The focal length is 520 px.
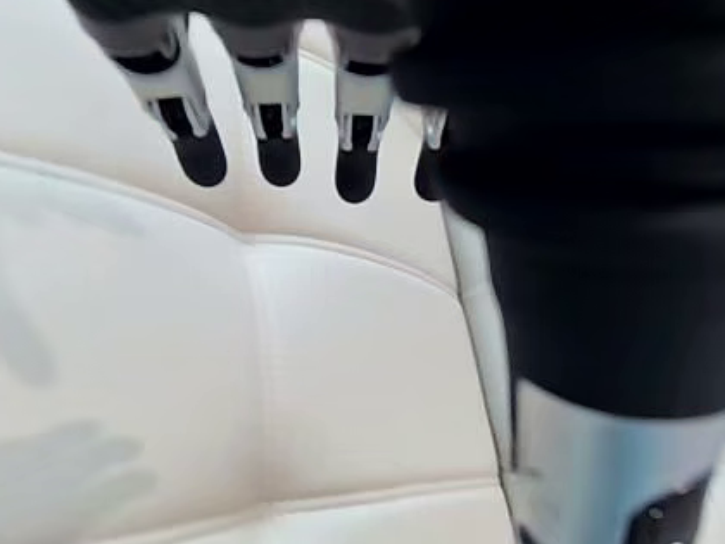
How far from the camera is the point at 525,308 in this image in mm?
61

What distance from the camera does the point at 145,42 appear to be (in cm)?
9.1

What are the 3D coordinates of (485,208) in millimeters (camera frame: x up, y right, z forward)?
(7, 14, 59)

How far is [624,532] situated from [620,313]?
39 mm

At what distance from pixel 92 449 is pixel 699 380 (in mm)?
228

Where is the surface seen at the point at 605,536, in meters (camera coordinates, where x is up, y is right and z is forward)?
(-0.038, 0.035, 0.073)

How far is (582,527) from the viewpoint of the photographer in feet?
0.24

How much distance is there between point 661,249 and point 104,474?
0.767 ft

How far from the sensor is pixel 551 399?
0.06m

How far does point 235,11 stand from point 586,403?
6.6 centimetres

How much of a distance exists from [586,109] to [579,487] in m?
0.05

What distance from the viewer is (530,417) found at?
0.07m

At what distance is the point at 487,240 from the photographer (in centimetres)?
6.3

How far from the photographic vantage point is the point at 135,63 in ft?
0.34

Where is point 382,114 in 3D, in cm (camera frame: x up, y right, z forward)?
(4.7, 0.6, 16.1)

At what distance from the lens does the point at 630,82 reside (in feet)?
0.16

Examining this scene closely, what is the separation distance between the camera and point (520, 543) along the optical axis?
0.08m
